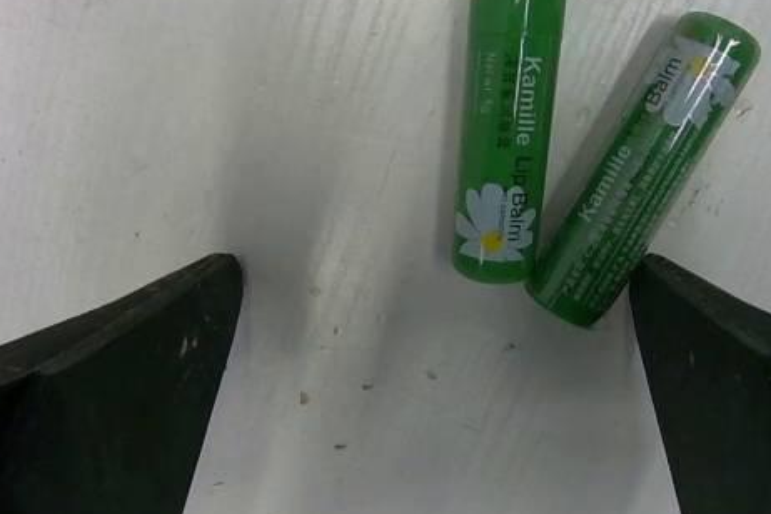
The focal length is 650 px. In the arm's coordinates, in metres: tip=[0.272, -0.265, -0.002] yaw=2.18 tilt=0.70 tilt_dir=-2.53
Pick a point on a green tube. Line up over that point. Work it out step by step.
Green tube: pixel (705, 64)
Going straight down, the gripper lands at: (432, 268)
Error right in the image ≈ 0.054 m
Error up in the image ≈ 0.045 m
Image right, in the arm's axes = (cos(yaw), sin(yaw)) = (cos(2.18), sin(2.18)) = (-0.572, 0.820)
Image up, in the arm's axes = (-sin(yaw), cos(yaw)) = (-0.820, -0.572)
Move = error right × image right + error up × image up = 0.054 × (-0.572, 0.820) + 0.045 × (-0.820, -0.572) = (-0.068, 0.019) m
New position = tip + move = (0.272, -0.265) + (-0.068, 0.019) = (0.204, -0.246) m
Length of the move = √((-0.068)² + 0.019²) = 0.071 m
Lined up to begin with (within 0.02 m)? 0.071 ≥ 0.02, so no
